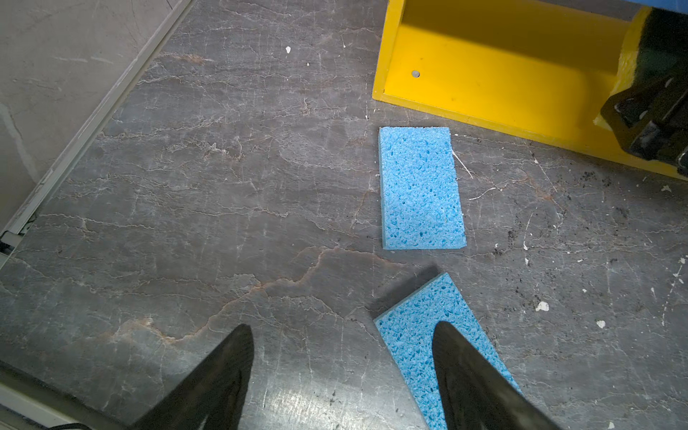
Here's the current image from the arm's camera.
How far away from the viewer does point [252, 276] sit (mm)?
223 mm.
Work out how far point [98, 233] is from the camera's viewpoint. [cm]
23.3 cm.
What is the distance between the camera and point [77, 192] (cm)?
24.4 cm.
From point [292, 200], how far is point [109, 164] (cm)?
19.9 cm.
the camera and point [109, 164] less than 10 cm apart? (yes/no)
No.
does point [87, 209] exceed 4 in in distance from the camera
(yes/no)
Yes.
